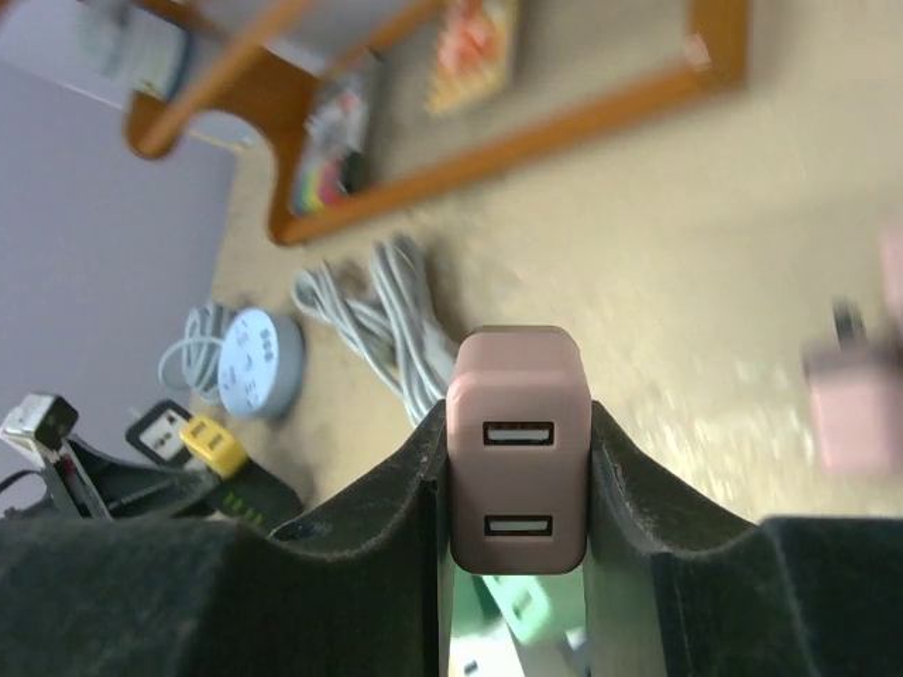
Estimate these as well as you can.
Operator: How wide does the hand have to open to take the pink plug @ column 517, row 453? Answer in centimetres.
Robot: Around 2.5 centimeters.
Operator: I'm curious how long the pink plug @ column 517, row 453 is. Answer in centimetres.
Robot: Around 5.1 centimeters.
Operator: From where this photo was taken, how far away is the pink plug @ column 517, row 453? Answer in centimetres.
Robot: Around 10.8 centimeters.
